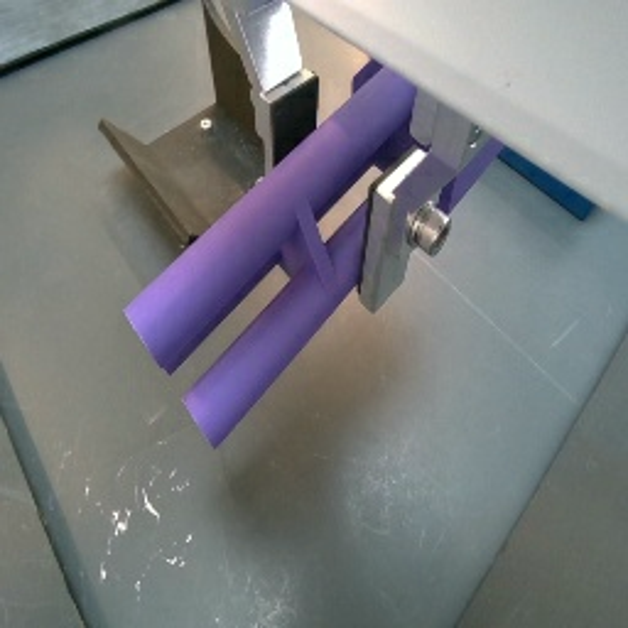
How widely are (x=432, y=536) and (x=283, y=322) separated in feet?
0.424

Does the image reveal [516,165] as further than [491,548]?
Yes

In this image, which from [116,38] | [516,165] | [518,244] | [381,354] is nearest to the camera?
[381,354]

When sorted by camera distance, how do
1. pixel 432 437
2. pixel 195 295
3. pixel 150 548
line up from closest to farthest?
pixel 195 295 → pixel 150 548 → pixel 432 437

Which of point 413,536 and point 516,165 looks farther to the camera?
point 516,165

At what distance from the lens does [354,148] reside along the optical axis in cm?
13.0

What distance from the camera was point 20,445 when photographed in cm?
20.9

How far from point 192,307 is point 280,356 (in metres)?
0.031

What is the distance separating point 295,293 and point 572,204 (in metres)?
0.274

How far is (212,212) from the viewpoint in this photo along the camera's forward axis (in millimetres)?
281

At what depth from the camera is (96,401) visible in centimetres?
22.1

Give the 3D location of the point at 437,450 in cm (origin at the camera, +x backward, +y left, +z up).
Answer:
(-21.2, -7.3, -5.5)

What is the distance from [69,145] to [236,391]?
0.995 feet

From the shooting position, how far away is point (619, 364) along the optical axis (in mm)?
224

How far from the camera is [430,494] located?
20.1 cm

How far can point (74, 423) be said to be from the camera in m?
0.216

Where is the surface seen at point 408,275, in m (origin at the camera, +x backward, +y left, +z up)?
(-0.267, -0.071, 0.021)

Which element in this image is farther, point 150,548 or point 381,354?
point 381,354

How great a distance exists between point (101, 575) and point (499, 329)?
0.814 feet

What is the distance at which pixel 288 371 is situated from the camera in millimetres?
232

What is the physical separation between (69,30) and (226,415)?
424 millimetres

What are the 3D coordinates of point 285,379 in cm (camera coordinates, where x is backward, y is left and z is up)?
(-23.0, 1.2, -2.8)

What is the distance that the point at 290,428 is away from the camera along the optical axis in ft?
0.710
